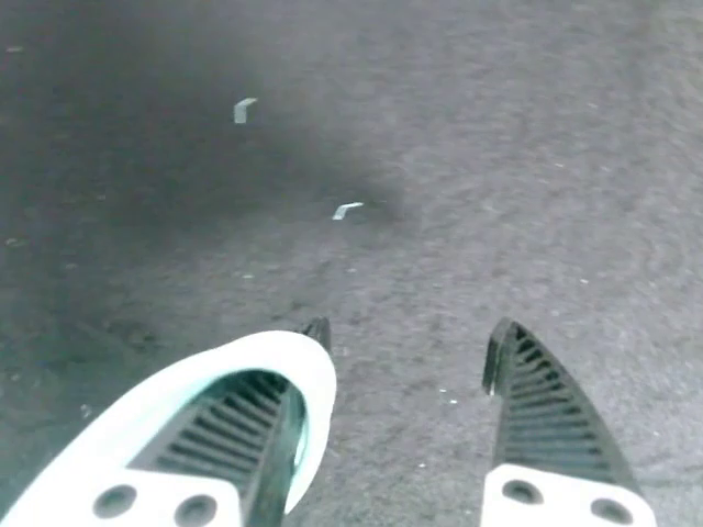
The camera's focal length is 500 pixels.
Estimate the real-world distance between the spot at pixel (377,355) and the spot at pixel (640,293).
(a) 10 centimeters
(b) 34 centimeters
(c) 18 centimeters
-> a
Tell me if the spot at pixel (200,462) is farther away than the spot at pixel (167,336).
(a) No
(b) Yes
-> a
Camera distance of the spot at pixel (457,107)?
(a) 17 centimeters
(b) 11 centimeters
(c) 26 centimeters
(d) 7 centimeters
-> a
